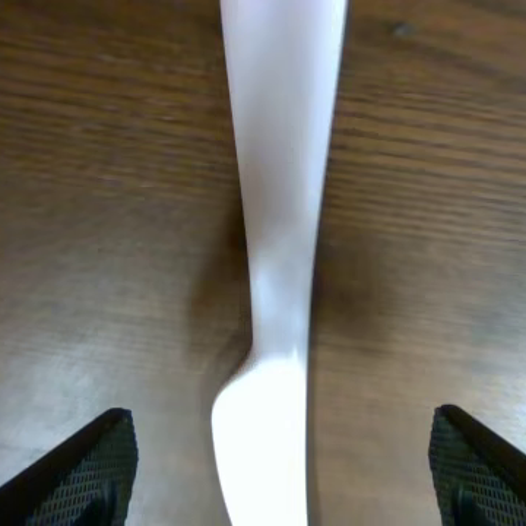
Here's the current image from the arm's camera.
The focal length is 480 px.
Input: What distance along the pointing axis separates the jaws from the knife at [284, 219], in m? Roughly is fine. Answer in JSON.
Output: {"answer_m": 0.02}
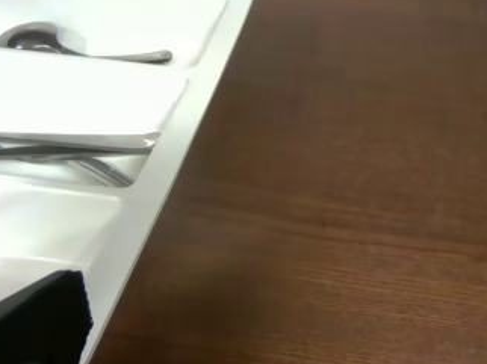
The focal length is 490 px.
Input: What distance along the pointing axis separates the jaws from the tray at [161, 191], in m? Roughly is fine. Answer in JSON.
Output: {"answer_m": 0.12}
